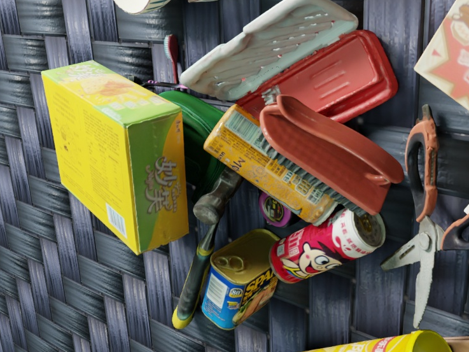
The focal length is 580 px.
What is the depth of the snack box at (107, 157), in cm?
67.1
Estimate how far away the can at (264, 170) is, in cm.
60.7
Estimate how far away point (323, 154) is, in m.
0.53
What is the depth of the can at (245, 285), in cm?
69.9
